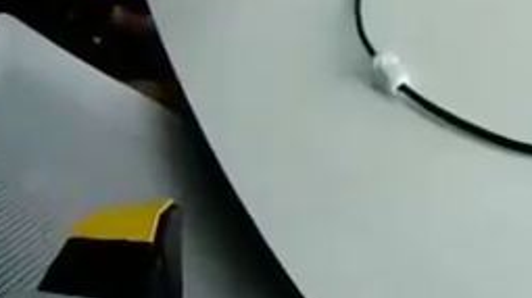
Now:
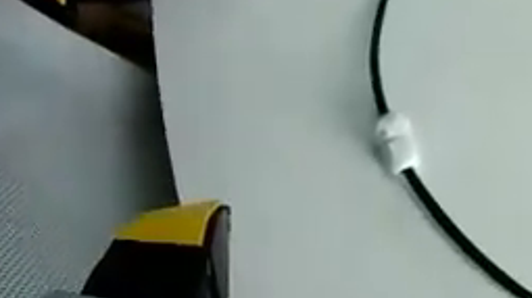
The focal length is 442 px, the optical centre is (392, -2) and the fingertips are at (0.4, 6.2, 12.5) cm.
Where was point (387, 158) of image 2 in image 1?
[385, 84]
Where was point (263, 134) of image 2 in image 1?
[282, 97]
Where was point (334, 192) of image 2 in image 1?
[349, 117]
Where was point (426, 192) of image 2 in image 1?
[419, 95]
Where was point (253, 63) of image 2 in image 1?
[262, 57]
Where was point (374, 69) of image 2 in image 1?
[361, 33]
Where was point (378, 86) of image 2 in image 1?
[366, 42]
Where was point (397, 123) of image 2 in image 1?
[386, 58]
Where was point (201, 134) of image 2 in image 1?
[229, 115]
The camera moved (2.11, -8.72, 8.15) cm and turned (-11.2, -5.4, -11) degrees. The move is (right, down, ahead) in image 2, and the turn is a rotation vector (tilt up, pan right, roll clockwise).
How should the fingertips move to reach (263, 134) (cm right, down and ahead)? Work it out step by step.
Match in image 1: (282, 97)
Lens distortion: large, but it has little effect on this depth
Without the rotation = (282, 97) rotated by (11.2, 5.4, 11) degrees = (319, -9)
Disparity in y = -9 - 134 = -143 px
Pixels from centre = -9 - (-2) = -7 px
Depth = (focal length × move down - pixels from centre × move ahead) / disparity = (442 × (-8.72) - (-7) × 8.15) / (-143) = (-3854.24 - (-57.05)) / (-143) = -3797.19 / (-143) = 26.6 cm
Right of the camera ≈ -8.2 cm
Down from the camera ≈ 8.7 cm
Offset = (right, down, depth) - fingertips = (-8.2, 8.7, 26.6) - (0.4, 6.2, 12.5) = (-8.6, 2.5, 14.1) cm
Between the fingers? no
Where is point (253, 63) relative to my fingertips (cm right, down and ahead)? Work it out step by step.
Match in image 1: (262, 57)
Lens distortion: small
Without the rotation = (262, 57) rotated by (11.2, 5.4, 11) degrees = (306, -51)
Disparity in y = -51 - 63 = -114 px
Pixels from centre = -51 - (-2) = -49 px
Depth = (focal length × move down - pixels from centre × move ahead) / disparity = (442 × (-8.72) - (-49) × 8.15) / (-114) = (-3854.24 - (-399.35)) / (-114) = -3454.89 / (-114) = 30.3 cm
Right of the camera ≈ -9.9 cm
Down from the camera ≈ 4.7 cm
Offset = (right, down, depth) - fingertips = (-9.9, 4.7, 30.3) - (0.4, 6.2, 12.5) = (-10.3, -1.5, 17.8) cm
Between the fingers? no
